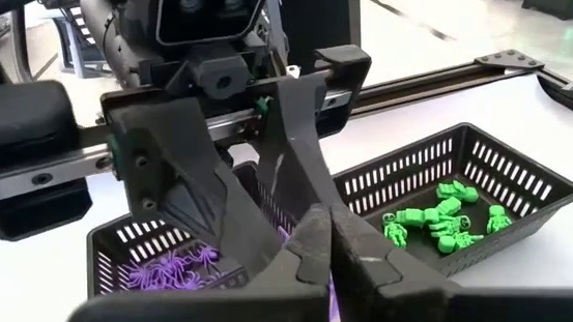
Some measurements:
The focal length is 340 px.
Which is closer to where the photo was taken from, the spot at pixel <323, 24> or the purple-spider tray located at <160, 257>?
the purple-spider tray located at <160, 257>
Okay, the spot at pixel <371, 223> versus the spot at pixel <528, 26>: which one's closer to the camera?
the spot at pixel <371, 223>
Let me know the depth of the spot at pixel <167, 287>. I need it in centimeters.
27.5 cm
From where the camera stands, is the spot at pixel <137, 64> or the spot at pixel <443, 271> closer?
the spot at pixel <137, 64>
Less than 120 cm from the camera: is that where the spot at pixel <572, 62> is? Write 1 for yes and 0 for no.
0
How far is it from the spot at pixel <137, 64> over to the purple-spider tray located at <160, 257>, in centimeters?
21.4 cm
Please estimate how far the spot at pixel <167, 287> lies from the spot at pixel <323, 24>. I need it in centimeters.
213.2 cm
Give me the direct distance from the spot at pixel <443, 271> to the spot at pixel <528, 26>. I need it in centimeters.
319.3 cm
